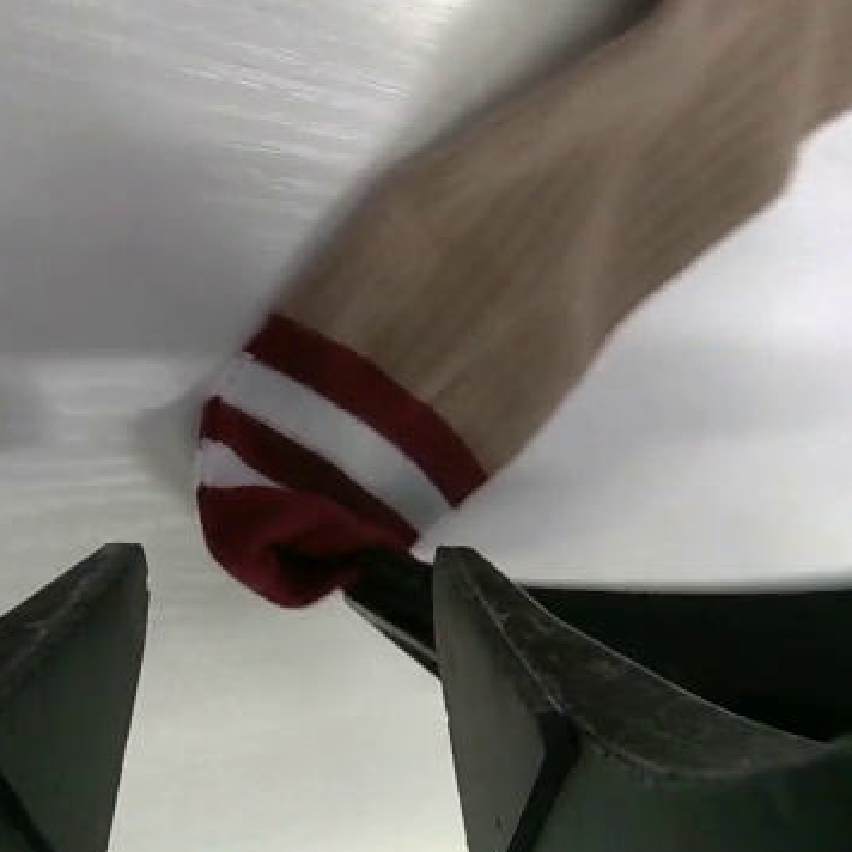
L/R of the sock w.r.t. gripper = right
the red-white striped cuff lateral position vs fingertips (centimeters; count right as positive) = 0.6
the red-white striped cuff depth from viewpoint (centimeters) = 19.3
